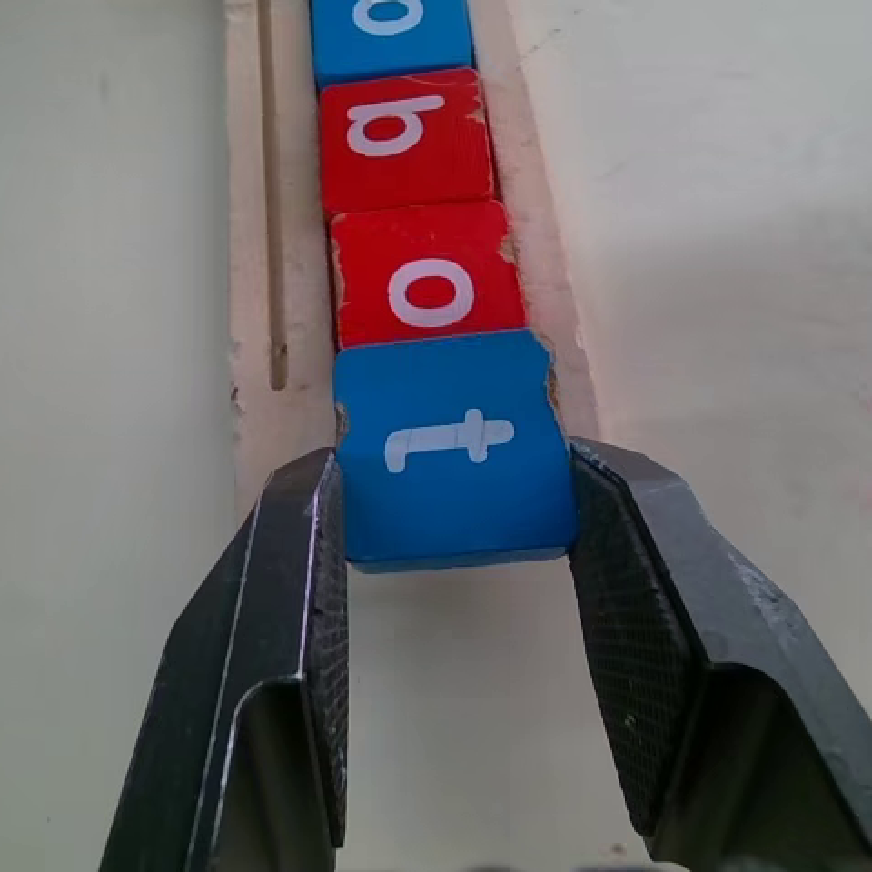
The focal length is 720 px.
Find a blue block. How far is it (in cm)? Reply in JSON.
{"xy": [453, 453], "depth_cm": 9.4}
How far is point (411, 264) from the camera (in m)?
0.12
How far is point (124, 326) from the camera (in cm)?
13.1
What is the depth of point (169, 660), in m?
0.06
